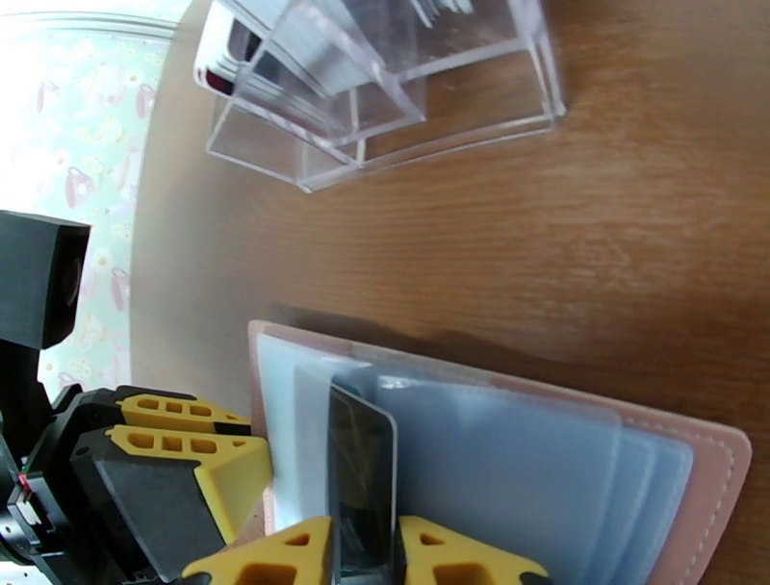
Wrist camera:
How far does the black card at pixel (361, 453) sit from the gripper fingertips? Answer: 1.9 centimeters
